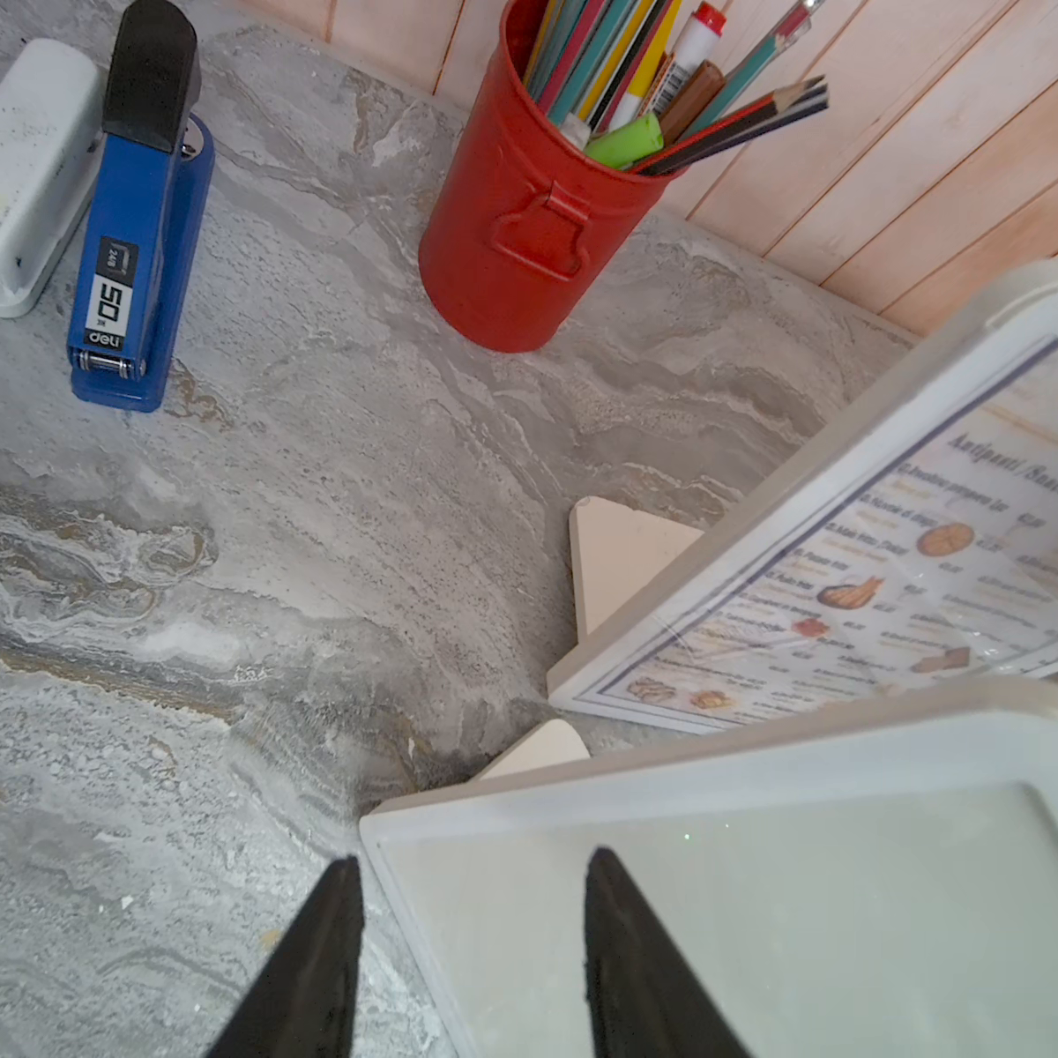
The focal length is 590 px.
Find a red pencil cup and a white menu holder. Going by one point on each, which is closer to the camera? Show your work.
Red pencil cup: pixel (537, 214), depth ≈ 24.6 cm
White menu holder: pixel (931, 875), depth ≈ 9.4 cm
Comparison: 9.4 < 24.6
Closer to the camera: white menu holder
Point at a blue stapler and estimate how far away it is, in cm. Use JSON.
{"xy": [155, 167], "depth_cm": 22.8}
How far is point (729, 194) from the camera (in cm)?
43.6
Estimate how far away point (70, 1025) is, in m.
0.189
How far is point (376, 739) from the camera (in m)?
0.248
